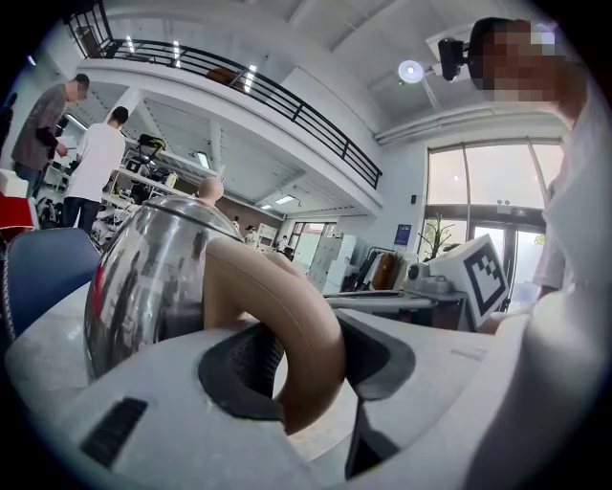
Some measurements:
Measured in 3D, the distance from pixel (x=347, y=283) to pixel (x=287, y=167) is 2.97 meters.
The estimated depth of pixel (x=347, y=283) from the camera is 3.08 meters.
Of pixel (x=347, y=137) and pixel (x=365, y=146), the one with the larger depth is pixel (x=365, y=146).
The camera sees pixel (x=185, y=143) at a depth of 2.65 meters.
The direct distance between pixel (x=365, y=146) and pixel (x=274, y=222) works out to 4.35 meters.
Of the two, pixel (x=287, y=167) and pixel (x=274, y=222), the farther is pixel (x=274, y=222).
